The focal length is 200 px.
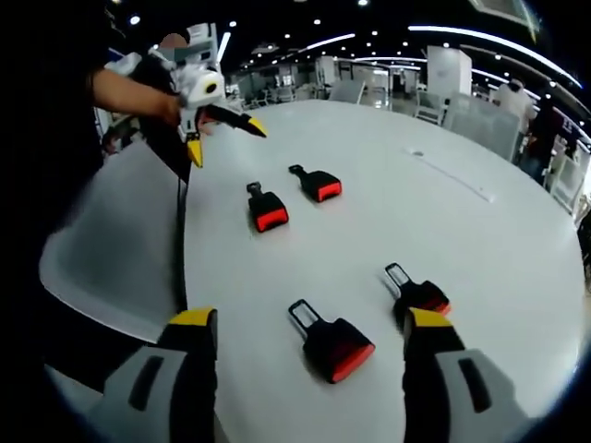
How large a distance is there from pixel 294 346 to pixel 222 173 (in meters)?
0.442

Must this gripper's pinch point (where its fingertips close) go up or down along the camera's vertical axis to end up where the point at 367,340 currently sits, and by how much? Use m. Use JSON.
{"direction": "down", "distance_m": 0.033}

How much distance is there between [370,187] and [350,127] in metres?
0.452

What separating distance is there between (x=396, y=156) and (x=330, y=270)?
0.395 meters

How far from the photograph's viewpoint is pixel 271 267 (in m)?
0.235

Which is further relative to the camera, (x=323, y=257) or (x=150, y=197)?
(x=150, y=197)

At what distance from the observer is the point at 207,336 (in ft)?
0.263

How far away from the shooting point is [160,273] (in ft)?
0.705

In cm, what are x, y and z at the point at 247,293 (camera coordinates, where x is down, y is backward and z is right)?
(7.8, -20.9, -6.3)

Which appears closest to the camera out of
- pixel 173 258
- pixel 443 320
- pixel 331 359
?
pixel 443 320

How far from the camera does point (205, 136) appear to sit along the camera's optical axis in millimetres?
889

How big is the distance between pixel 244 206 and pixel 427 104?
10.817ft

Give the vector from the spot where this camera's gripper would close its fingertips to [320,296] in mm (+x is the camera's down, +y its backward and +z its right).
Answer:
(14, -74, 16)

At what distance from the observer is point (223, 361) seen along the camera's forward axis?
0.149 meters

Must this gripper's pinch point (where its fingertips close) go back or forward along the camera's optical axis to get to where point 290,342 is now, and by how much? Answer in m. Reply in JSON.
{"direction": "forward", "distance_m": 0.039}

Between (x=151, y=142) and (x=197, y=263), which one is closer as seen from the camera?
(x=197, y=263)

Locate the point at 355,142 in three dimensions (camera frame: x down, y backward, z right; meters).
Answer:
(-0.253, -0.538, 0.158)

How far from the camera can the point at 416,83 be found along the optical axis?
3.805m

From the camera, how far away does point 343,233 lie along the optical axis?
26.6 cm

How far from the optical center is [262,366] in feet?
0.480

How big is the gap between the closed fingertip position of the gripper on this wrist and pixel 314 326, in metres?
0.048

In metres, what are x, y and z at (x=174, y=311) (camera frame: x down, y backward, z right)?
(0.109, -0.192, -0.162)

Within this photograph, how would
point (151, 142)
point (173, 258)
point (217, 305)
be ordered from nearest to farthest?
point (217, 305) < point (173, 258) < point (151, 142)

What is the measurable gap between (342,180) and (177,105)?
0.351 m

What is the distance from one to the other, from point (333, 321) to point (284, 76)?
670.2 centimetres

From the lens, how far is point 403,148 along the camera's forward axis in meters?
0.498

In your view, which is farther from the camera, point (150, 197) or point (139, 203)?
point (150, 197)
